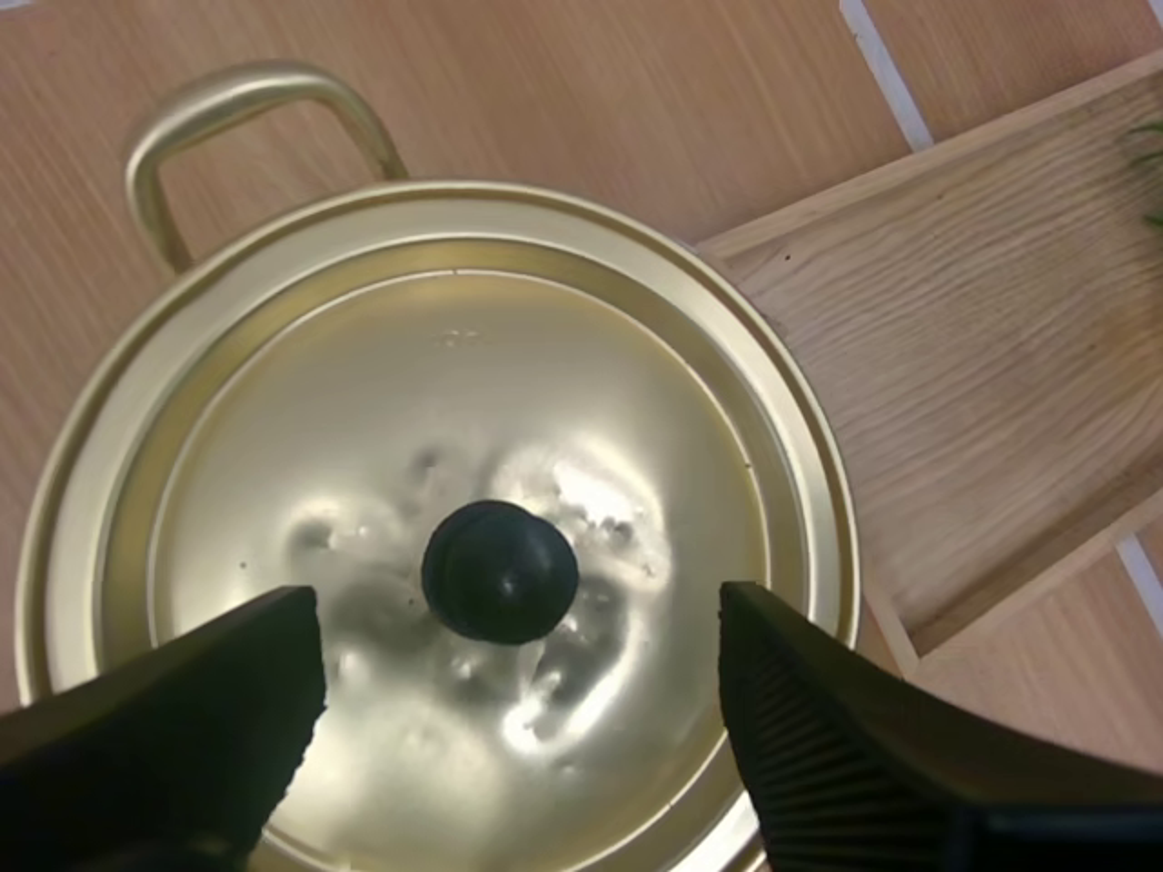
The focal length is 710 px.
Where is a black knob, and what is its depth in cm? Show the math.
Pixel: (500, 573)
Opposite edges: (428, 540), (568, 610)
Size in the image = sqrt((568 - 428)^2 + (610 - 540)^2) = 157 px
Actual size: about 2.9 cm
Depth = focal length * actual size / size in the image = 710 * 2.9 / 157 = 13.1 cm
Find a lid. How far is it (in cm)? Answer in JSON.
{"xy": [457, 402], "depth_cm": 15.5}
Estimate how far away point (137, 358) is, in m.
0.136
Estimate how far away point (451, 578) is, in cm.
12.2
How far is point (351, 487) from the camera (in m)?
0.145
